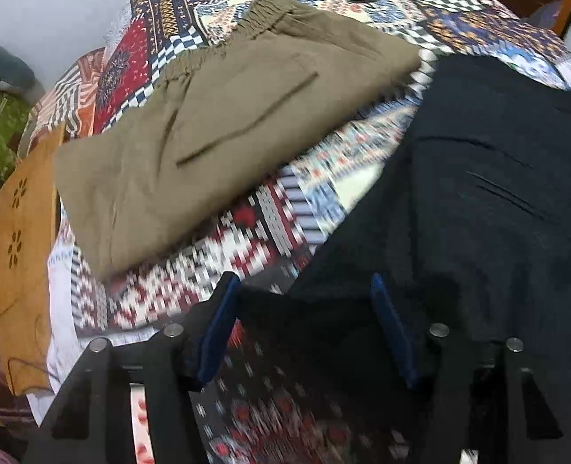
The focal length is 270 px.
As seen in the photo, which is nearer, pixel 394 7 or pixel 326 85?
pixel 326 85

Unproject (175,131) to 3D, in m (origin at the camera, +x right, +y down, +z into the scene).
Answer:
(-0.088, -0.077, 0.192)

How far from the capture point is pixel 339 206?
155mm

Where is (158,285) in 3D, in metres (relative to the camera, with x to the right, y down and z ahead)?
(-0.100, 0.043, 0.195)

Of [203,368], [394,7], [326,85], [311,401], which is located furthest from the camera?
[394,7]

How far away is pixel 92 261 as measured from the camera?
194mm

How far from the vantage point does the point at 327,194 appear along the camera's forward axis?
159mm

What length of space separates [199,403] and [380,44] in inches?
11.34

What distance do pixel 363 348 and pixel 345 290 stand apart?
2.8cm

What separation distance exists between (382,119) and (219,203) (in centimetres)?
12.3

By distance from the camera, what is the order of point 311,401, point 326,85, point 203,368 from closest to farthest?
point 203,368 → point 311,401 → point 326,85

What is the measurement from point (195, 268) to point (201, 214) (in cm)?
4.4

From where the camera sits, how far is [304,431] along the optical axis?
12.3 centimetres

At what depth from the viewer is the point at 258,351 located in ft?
0.499

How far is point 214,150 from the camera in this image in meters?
0.170

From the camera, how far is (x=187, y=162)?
18.0cm

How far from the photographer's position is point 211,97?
0.186 meters

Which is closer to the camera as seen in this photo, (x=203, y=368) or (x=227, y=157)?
(x=203, y=368)

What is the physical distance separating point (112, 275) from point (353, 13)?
347mm

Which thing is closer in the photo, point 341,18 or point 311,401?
point 311,401

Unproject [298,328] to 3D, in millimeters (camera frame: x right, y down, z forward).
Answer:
(5, 43, 116)

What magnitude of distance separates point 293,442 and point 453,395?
120 mm

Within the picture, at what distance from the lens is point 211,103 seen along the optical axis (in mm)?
183
